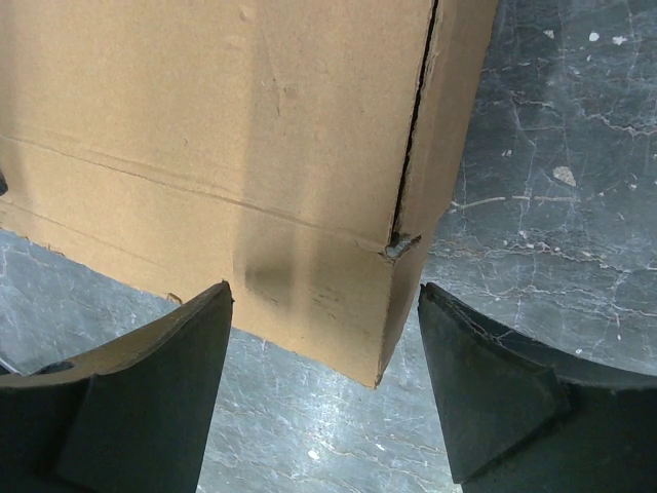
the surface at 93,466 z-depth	6.6 cm
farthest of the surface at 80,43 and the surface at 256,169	the surface at 80,43
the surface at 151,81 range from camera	14.4 cm
